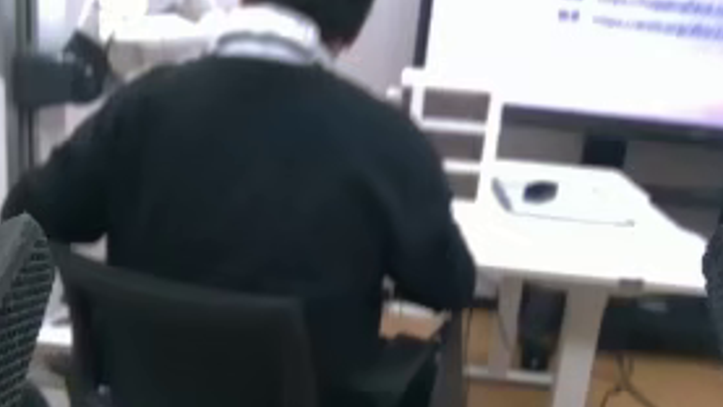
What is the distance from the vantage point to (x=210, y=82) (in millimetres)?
1179

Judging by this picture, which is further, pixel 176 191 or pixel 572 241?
pixel 572 241

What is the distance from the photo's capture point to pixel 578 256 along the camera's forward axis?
5.623ft

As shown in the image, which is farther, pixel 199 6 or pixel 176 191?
pixel 199 6

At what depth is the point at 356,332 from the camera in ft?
4.014

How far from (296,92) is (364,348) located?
384mm

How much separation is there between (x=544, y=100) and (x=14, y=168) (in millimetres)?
1757

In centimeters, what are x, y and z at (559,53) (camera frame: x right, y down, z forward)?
(65.9, -49.5, 293.7)

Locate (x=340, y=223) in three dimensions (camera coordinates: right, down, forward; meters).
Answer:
(-0.030, 0.029, 1.163)

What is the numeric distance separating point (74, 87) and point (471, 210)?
3.212 ft

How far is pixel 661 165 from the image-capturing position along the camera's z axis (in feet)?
10.377

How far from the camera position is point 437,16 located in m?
2.934

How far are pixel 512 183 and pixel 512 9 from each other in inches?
34.64

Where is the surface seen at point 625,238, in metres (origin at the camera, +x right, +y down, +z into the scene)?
(0.574, 0.081, 1.887)

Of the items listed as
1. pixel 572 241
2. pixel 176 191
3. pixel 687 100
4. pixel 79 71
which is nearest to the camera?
pixel 176 191

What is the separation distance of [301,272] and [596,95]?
6.721 feet

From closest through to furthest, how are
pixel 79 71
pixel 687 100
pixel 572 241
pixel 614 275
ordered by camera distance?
pixel 614 275
pixel 572 241
pixel 79 71
pixel 687 100

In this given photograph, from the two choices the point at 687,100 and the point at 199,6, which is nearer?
the point at 199,6

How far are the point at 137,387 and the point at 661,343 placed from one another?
93.46 inches

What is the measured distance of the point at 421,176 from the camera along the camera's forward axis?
1.212 metres

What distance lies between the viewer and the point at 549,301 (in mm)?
2988

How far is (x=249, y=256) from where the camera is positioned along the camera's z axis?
115.8 centimetres

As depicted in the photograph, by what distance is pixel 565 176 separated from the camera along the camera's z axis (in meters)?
2.571
